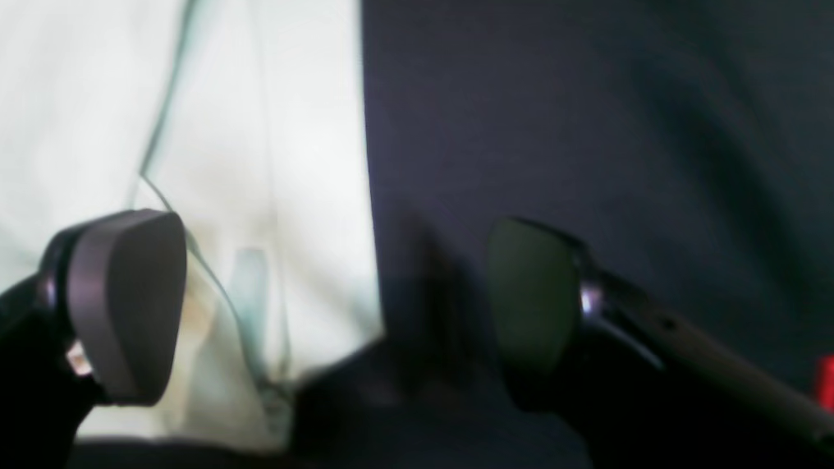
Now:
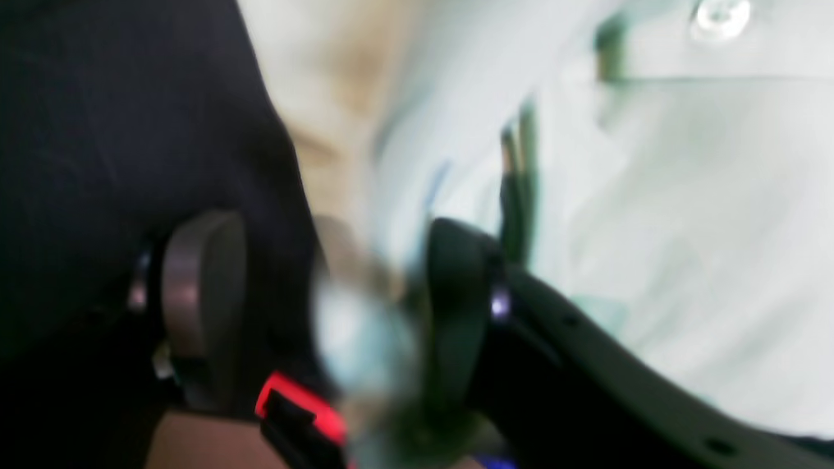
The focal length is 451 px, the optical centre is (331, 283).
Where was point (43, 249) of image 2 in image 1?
out of view
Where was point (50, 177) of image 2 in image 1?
out of view
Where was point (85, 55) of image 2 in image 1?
out of view
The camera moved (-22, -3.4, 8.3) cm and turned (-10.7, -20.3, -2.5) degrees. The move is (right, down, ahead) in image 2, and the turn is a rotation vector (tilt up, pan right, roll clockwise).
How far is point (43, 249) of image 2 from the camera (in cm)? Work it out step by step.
In image 1: out of view, so can't triangulate
Estimated depth ≈ 27.5 cm
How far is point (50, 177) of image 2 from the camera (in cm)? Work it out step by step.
In image 1: out of view, so can't triangulate
Estimated depth ≈ 24.8 cm
